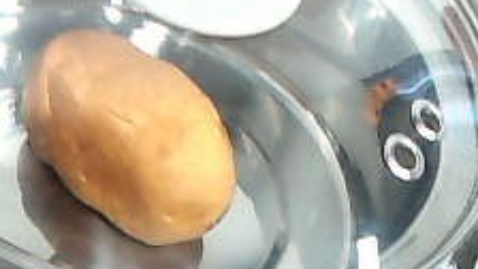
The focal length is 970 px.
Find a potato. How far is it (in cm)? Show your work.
Pixel: (133, 139)
Opposite edges: (36, 66), (227, 206)
Size in the image = sqrt((227 - 36)^2 + (206 - 66)^2) = 237 px
Real size: about 8.8 cm
Distance = focal length * real size / size in the image = 970 * 8.8 / 237 = 36.0 cm
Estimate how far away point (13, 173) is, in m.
0.395
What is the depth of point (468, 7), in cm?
39.5
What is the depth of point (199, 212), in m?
0.369
